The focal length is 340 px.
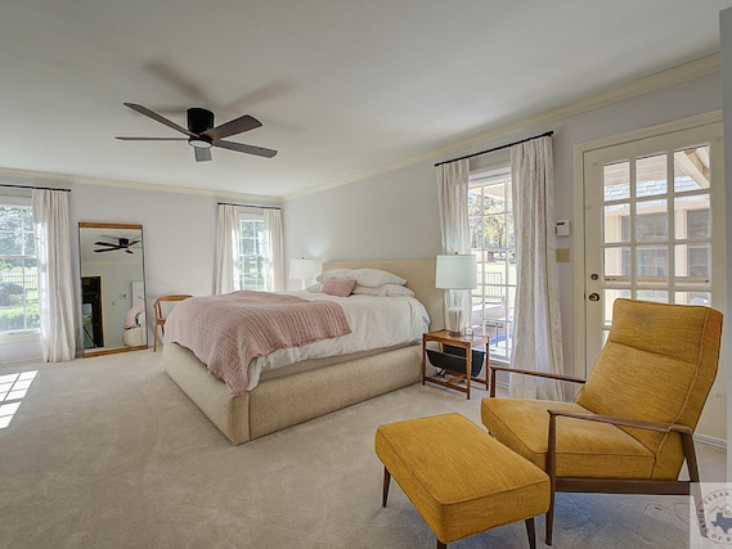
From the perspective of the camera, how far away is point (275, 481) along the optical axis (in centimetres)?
198

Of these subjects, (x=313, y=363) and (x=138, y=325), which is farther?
(x=138, y=325)

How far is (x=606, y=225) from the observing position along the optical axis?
285cm

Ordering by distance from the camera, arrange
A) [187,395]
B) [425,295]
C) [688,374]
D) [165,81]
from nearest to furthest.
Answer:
[688,374] < [165,81] < [187,395] < [425,295]

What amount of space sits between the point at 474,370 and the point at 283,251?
14.4 feet

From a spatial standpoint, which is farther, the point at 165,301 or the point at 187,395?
the point at 165,301

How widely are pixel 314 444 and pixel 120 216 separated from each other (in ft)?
15.5

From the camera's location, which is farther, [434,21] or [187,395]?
[187,395]

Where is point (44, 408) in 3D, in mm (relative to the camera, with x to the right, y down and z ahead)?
(-2869, 1193, 2930)

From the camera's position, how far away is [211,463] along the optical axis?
2.15 metres

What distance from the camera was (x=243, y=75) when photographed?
2.31 m

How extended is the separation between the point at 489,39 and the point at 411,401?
279 cm

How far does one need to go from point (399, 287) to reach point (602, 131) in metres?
2.36

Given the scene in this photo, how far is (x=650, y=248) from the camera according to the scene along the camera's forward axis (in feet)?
8.71

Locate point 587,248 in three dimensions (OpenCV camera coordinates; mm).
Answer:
(1833, -213, 2932)

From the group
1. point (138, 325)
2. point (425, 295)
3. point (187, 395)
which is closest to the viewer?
point (187, 395)

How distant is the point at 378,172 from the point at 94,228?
4.17 metres

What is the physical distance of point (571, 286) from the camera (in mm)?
3016

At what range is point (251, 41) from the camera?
196 cm

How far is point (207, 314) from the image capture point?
296 centimetres

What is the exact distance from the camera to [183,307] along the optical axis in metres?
3.56

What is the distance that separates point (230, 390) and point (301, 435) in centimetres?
63

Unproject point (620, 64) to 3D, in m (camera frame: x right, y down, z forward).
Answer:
(1.72, -1.42, 2.40)
